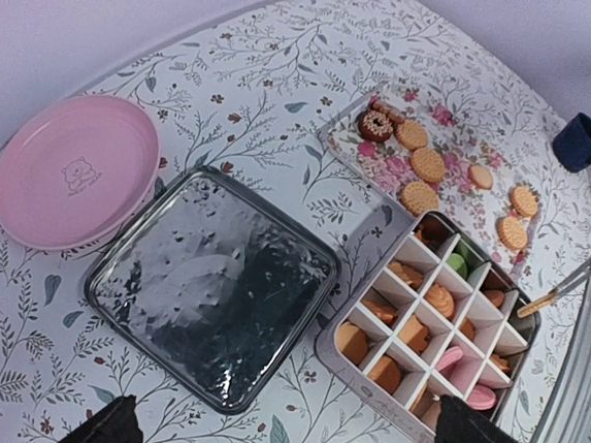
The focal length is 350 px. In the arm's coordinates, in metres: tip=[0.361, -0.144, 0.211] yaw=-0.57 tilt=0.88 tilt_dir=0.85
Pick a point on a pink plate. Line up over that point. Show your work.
Pink plate: at (77, 169)
Spot straight below the gripper: (246, 401)
Offset right in the image ~ -0.196 m
Offset up in the image ~ 0.219 m
Image right, in the arm's axes = (cos(yaw), sin(yaw)) = (cos(-0.57), sin(-0.57)) = (0.842, -0.540)
Image up, in the arm's axes = (-sin(yaw), cos(yaw)) = (0.540, 0.842)
Move = offset right * image right + offset up * image up = -0.196 * (0.842, -0.540) + 0.219 * (0.540, 0.842) = (-0.047, 0.290) m
Goal = tip + move = (0.361, -0.144) + (-0.047, 0.290) = (0.314, 0.146) m
Distance to move = sqrt((-0.047)**2 + 0.290**2) = 0.294 m
Lined up before moving (within 0.02 m)? 0.294 >= 0.02, so no
